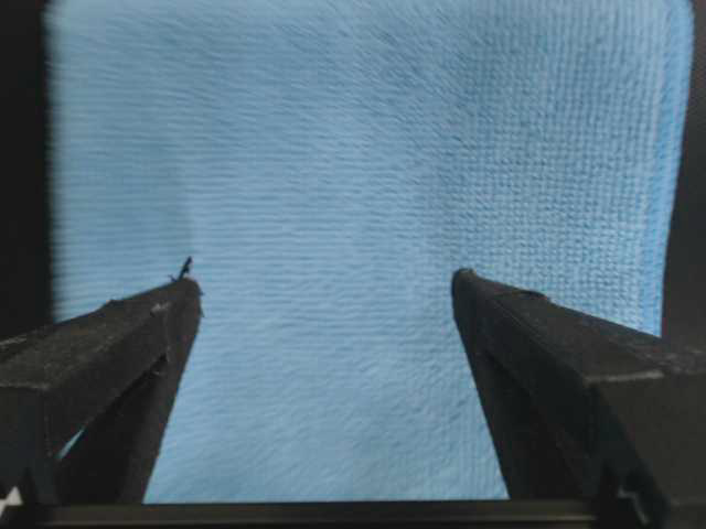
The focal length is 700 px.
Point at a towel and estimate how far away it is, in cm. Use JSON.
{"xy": [332, 165], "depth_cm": 18.2}
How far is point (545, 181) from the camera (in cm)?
18.4
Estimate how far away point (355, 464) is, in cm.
19.2
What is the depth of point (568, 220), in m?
0.185
